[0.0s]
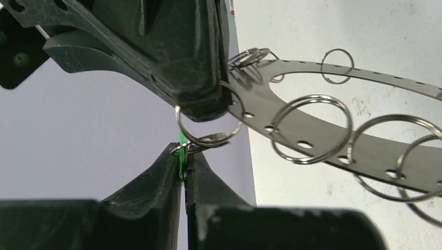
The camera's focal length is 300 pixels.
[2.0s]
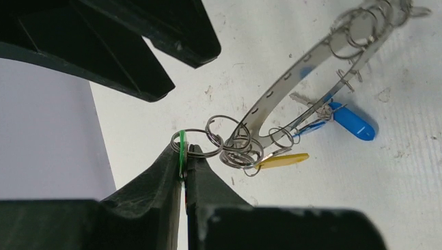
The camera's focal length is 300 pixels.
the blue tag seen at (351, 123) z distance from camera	27.9 cm.
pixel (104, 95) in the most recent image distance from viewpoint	60.0 cm.
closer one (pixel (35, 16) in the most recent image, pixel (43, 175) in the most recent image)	Pixel (35, 16) in the most recent image.
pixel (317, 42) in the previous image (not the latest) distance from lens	48.6 cm.
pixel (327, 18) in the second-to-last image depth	46.2 cm.
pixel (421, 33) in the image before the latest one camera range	32.8 cm.
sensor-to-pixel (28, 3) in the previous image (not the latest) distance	12.5 cm.
